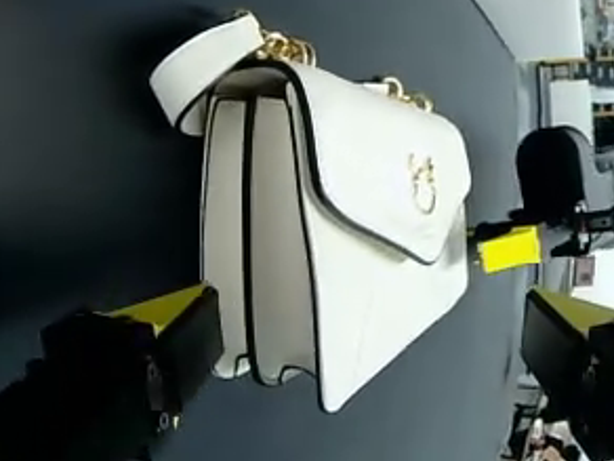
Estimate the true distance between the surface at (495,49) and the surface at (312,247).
about 0.63 meters
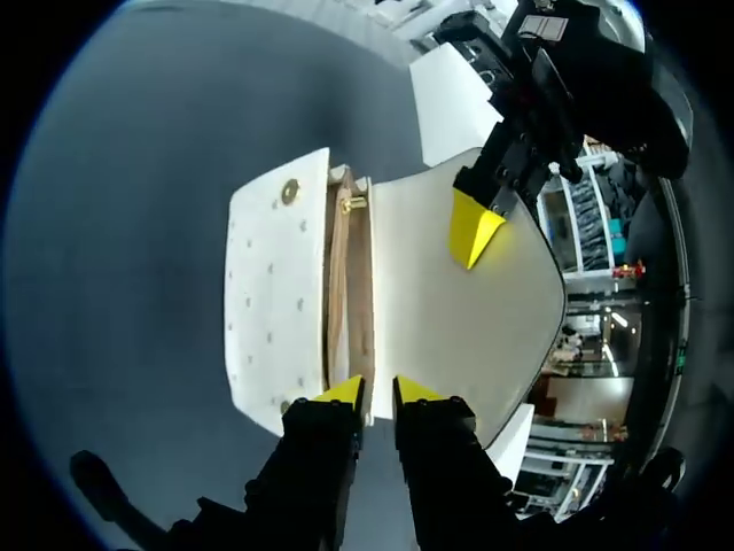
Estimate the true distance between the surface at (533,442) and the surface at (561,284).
about 2.93 meters
